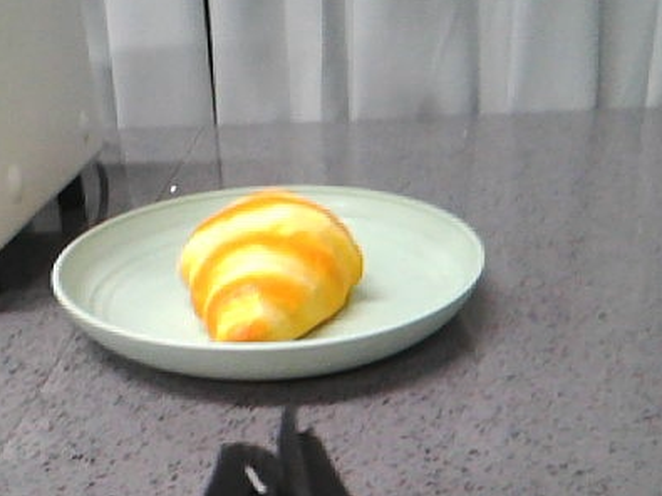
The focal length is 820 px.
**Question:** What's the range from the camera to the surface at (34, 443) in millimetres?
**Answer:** 288 mm.

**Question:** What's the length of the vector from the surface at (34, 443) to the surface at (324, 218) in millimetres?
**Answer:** 153 mm.

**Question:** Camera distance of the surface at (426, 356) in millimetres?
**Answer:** 343 mm.

